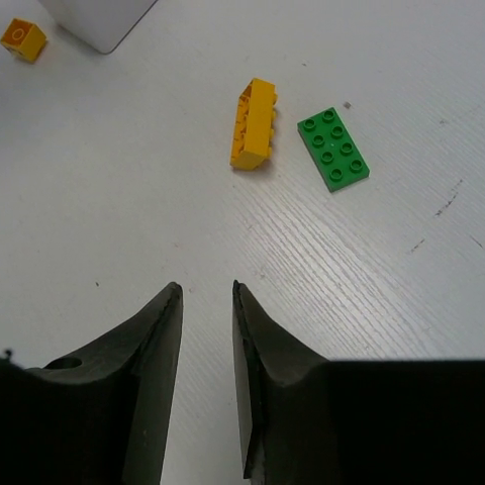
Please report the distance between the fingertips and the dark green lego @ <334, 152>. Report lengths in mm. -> 204 millimeters
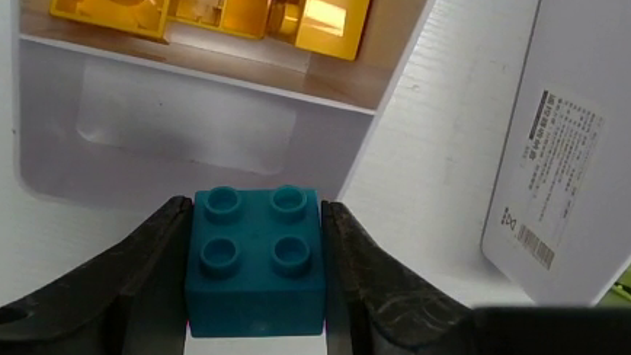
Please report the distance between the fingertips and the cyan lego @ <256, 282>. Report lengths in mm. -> 25 millimeters
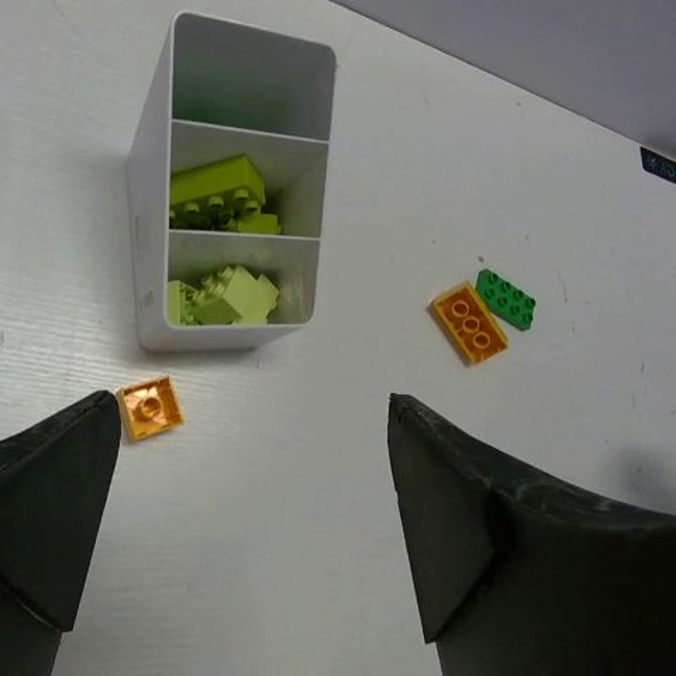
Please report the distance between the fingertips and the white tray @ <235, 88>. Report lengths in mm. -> 244 millimeters
